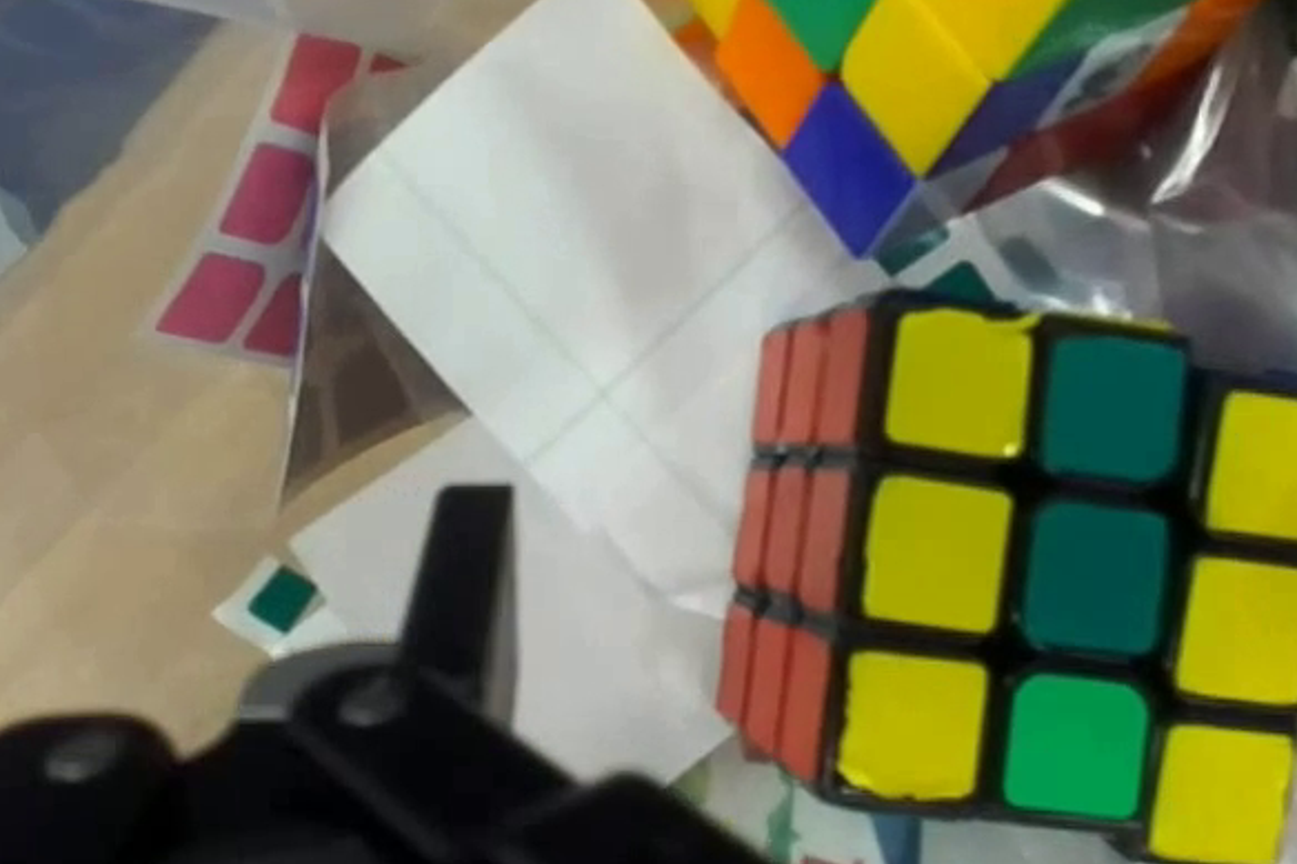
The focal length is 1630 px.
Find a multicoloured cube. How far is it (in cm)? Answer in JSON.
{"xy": [1036, 536], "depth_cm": 17.3}
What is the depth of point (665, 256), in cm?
22.6
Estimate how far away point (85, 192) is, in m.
0.421
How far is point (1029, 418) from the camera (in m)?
0.173
